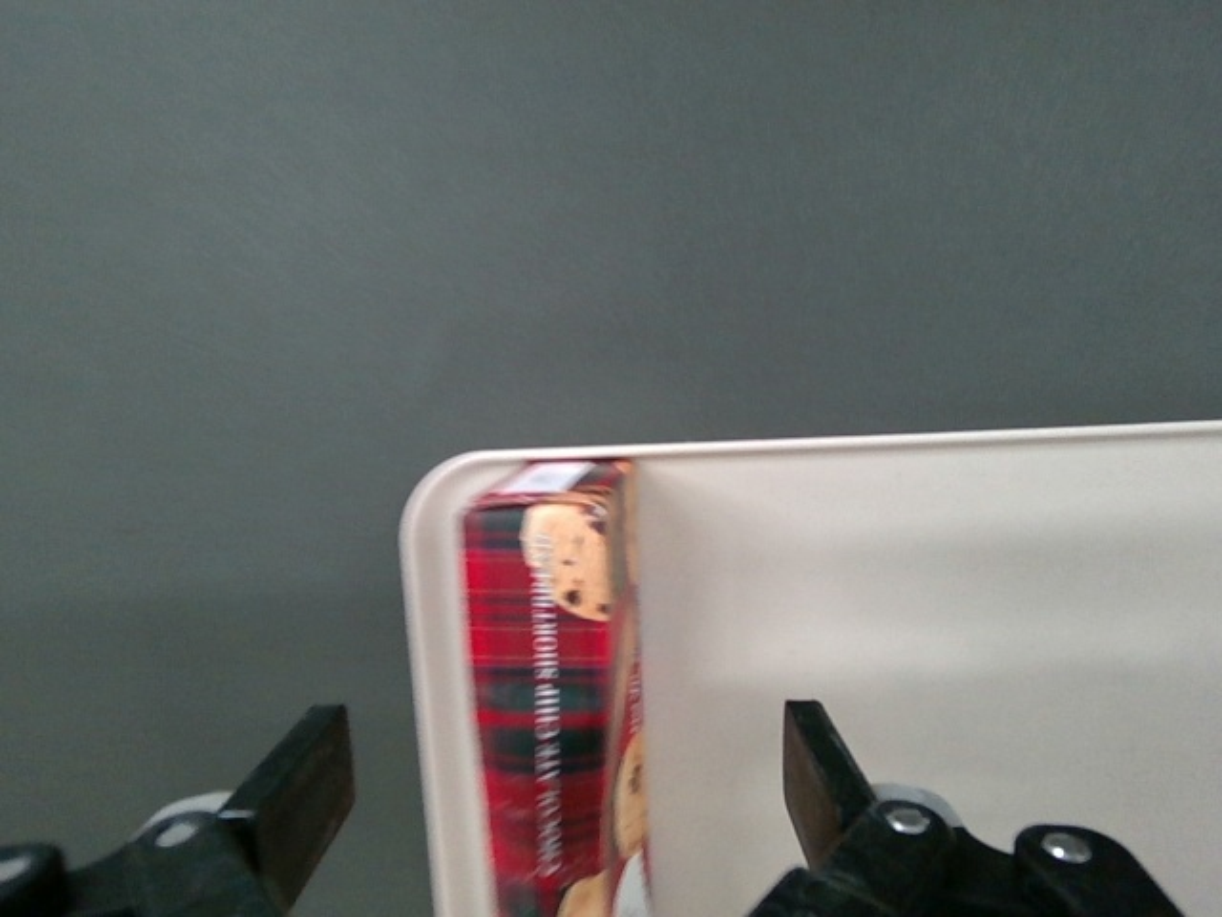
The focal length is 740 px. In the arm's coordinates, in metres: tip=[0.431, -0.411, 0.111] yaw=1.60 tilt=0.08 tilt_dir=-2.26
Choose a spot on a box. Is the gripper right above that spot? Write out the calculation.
Box: at (554, 688)
Where the gripper would land: (571, 672)
Gap right in the image ≈ -0.004 m
Gap up in the image ≈ -0.005 m
Image right, in the arm's axes = (cos(yaw), sin(yaw)) = (cos(1.60), sin(1.60)) = (-0.029, 1.000)
Image up, in the arm's axes = (-sin(yaw), cos(yaw)) = (-1.000, -0.029)
Move = gap right × image right + gap up × image up = -0.004 × (-0.029, 1.000) + (-0.005) × (-1.000, -0.029) = (0.005, -0.004) m
New position = tip + move = (0.431, -0.411) + (0.005, -0.004) = (0.436, -0.415) m
Length of the move = √(0.005² + (-0.004)²) = 0.006 m
Lined up (within 0.02 m)? 0.006 < 0.02, so yes
